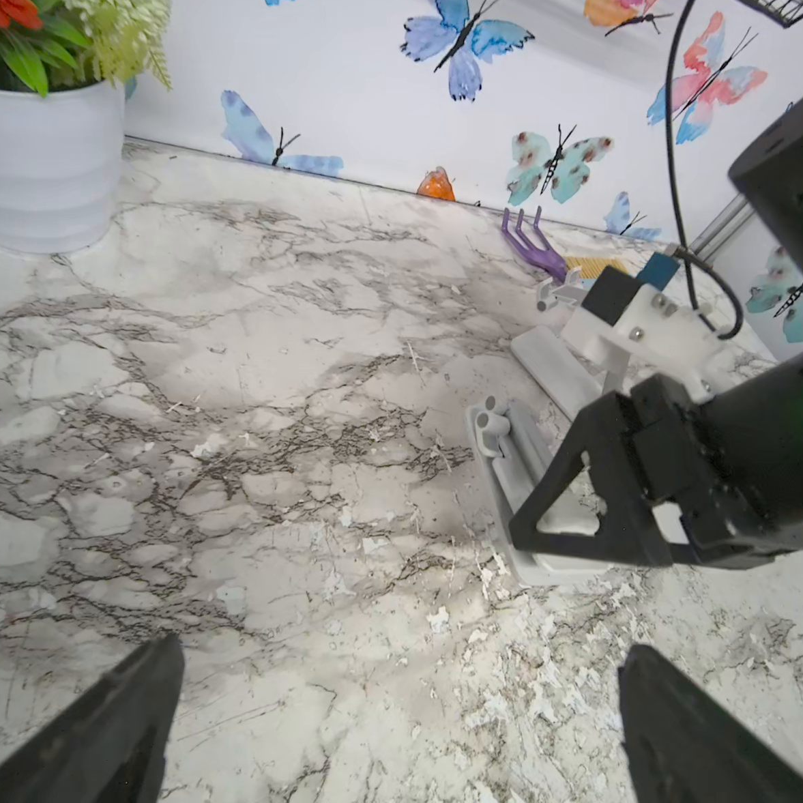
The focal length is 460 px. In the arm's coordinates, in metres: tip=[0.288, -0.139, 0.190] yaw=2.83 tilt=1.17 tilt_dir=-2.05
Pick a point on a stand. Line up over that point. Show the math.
Stand: pixel (507, 445)
Where the gripper would land: (265, 736)
Offset right in the picture ≈ 0.096 m
Offset up in the picture ≈ 0.117 m
Picture right, in the arm's axes = (cos(yaw), sin(yaw)) = (cos(2.83), sin(2.83)) = (-0.952, 0.307)
Picture up, in the arm's axes = (-sin(yaw), cos(yaw)) = (-0.307, -0.952)
Move = offset right × picture right + offset up × picture up = 0.096 × (-0.952, 0.307) + 0.117 × (-0.307, -0.952) = (-0.127, -0.082) m
Target = tip + move = (0.288, -0.139) + (-0.127, -0.082) = (0.161, -0.221) m
Length of the move = √((-0.127)² + (-0.082)²) = 0.151 m
Lined up before the move (within 0.02 m)? 0.151 ≥ 0.02, so no
